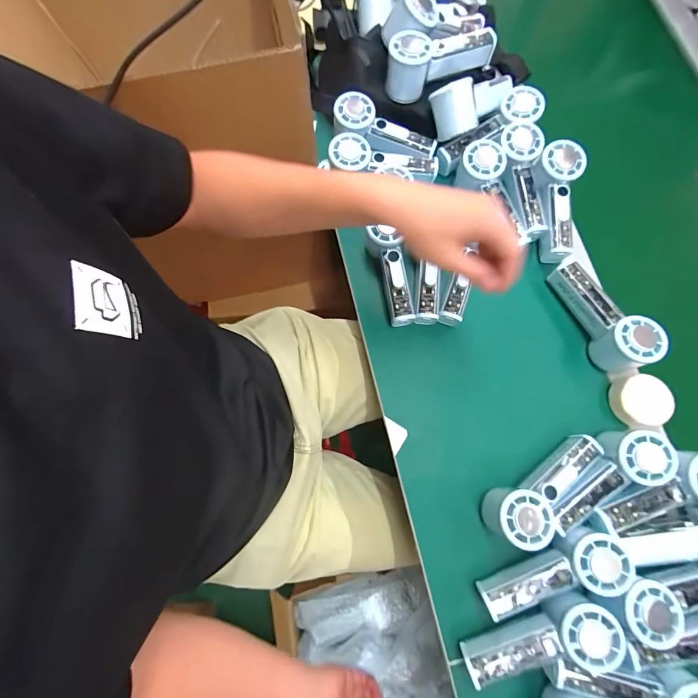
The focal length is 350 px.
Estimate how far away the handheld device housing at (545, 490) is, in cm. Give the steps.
Endpoints: (585, 434), (516, 547)
Real span ≈ 15.2 cm
Apparent span = √((585 − 516)² + (547 − 434)²) = 132 px
Distance = focal length × real span / apparent span = 350 × 15.2 / 132 = 40.3 cm
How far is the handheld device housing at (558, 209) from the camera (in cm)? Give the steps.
Endpoints: (564, 139), (543, 264)
Real span ≈ 17.1 cm
Apparent span = √((564 − 543)² + (264 − 139)²) = 127 px
Distance = focal length × real span / apparent span = 350 × 17.1 / 127 = 47.1 cm
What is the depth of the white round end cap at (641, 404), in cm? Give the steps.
Endpoints: (608, 401), (674, 401)
Real span ≈ 8.3 cm
Apparent span = 674 − 608 = 66 px
Distance = focal length × real span / apparent span = 350 × 8.3 / 66 = 44.0 cm
